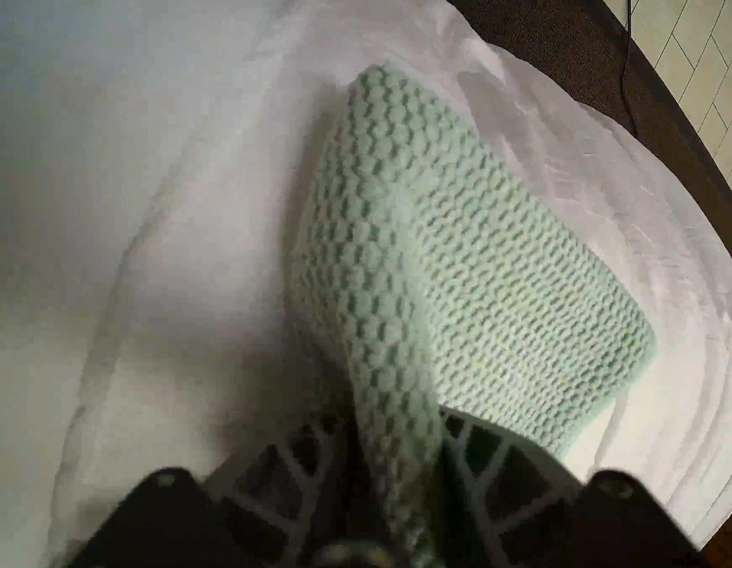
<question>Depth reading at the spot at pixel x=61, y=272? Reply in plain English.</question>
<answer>I'd say 74 mm.</answer>
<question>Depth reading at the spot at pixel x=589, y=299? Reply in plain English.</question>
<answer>I'd say 130 mm.</answer>
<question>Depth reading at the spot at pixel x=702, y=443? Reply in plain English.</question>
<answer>I'd say 255 mm.</answer>
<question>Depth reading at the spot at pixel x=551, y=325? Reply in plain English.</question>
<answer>I'd say 127 mm.</answer>
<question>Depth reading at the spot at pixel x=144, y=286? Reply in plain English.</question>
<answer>I'd say 82 mm.</answer>
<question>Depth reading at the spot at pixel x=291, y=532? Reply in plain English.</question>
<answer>I'd say 64 mm.</answer>
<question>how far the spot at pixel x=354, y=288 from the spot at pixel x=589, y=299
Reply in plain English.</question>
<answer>Just about 88 mm.</answer>
